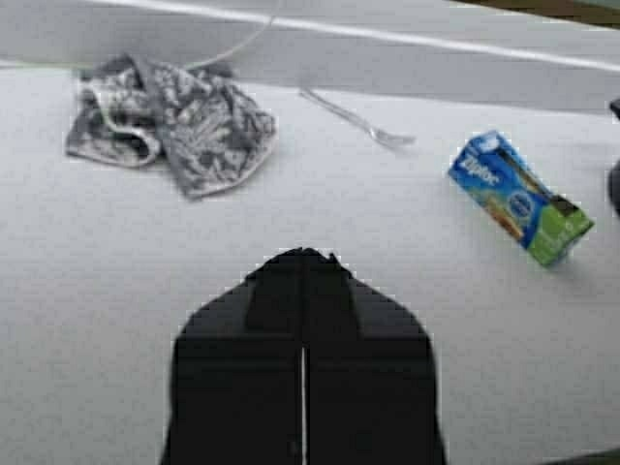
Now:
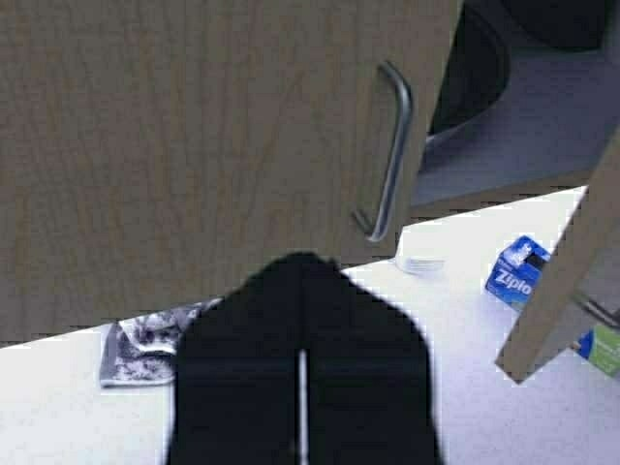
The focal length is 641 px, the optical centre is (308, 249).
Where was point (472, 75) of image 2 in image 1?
out of view
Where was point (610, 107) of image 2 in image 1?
out of view
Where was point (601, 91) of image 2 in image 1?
out of view
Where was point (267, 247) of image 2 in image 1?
out of view
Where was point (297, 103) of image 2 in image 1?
out of view
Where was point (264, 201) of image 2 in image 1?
out of view
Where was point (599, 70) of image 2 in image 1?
out of view
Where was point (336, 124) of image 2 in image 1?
out of view
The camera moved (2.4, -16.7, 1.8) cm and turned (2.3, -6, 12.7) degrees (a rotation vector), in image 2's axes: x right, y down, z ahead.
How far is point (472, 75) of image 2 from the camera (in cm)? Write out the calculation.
In image 1: out of view, so can't triangulate
Estimated depth: about 36.6 cm
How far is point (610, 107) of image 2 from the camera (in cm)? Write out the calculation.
In image 1: out of view, so can't triangulate
Estimated depth: about 40.8 cm
